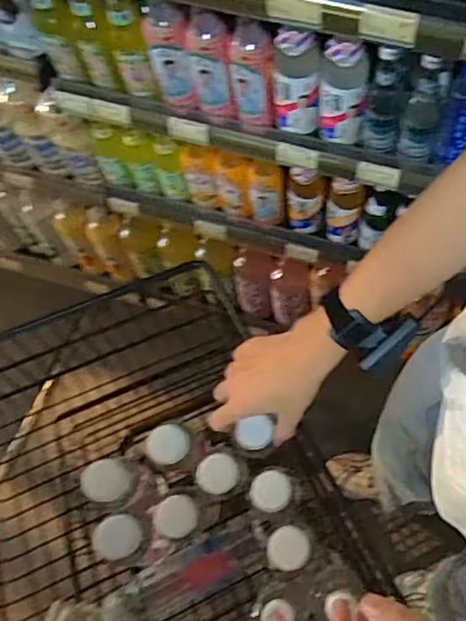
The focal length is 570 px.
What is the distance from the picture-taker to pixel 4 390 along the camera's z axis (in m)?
0.82

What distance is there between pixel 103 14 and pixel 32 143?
44.0 cm

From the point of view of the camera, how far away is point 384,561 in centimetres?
130.6

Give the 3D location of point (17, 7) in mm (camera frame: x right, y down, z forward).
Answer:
(-310, -455, 908)

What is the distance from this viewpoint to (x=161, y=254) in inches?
54.48

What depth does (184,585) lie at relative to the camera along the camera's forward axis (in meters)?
0.72

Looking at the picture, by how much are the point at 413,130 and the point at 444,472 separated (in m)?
0.51

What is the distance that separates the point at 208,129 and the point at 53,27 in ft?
0.88

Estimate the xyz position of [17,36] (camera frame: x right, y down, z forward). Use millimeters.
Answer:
(-323, -431, 950)

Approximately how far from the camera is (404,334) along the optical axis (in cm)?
51.5

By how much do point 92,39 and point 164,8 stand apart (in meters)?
0.15

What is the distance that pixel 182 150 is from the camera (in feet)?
3.49

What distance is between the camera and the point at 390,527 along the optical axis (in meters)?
1.35

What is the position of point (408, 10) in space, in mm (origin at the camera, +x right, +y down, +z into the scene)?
(203, -345, 617)

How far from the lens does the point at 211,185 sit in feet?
3.66

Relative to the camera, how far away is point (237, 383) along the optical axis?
0.58 metres

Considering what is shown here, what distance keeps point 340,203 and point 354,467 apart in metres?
0.69
